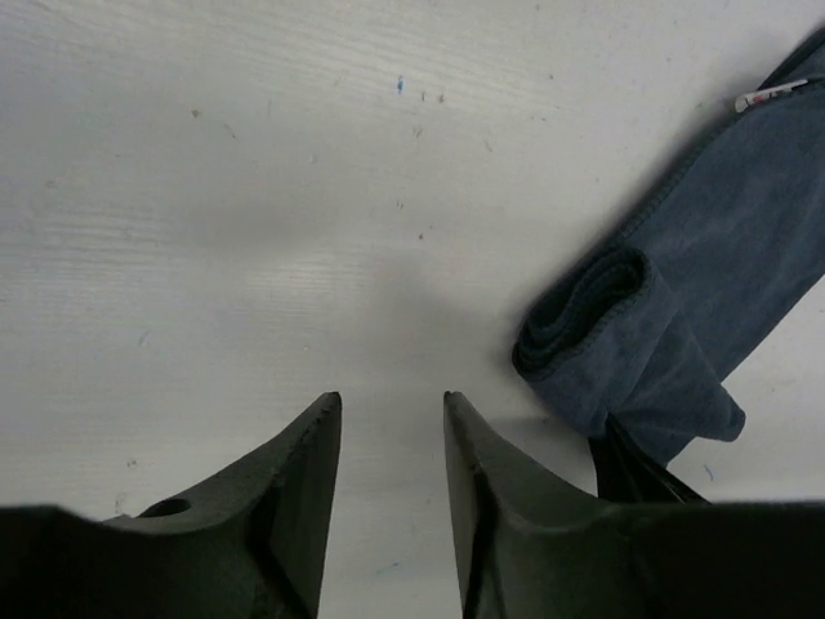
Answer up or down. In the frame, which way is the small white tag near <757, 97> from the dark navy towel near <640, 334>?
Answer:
up
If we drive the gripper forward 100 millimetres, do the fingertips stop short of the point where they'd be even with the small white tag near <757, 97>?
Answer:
yes
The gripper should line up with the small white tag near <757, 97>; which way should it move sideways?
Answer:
right
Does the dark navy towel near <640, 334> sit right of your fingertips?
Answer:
yes
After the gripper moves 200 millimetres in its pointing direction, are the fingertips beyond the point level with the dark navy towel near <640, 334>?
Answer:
yes
